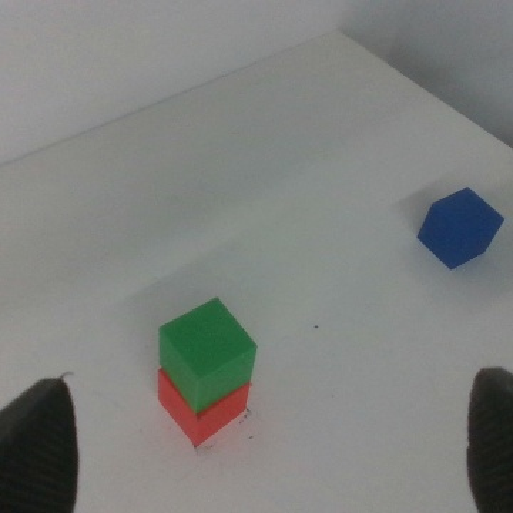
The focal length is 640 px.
- how far forward must the claw go to be level with the green cube at (208, 344)
In centimeters, please. Leave out the unit.
= 28.6
- What is the forward (approach-axis) distance from the jaw tips to the red cube at (200, 426)? In centimeters, please. Leave out the unit.
= 30.4
- Does the end effector have to travel left to line up with the red cube at (200, 426)? Write 1 for yes and 0 for no.
= 1
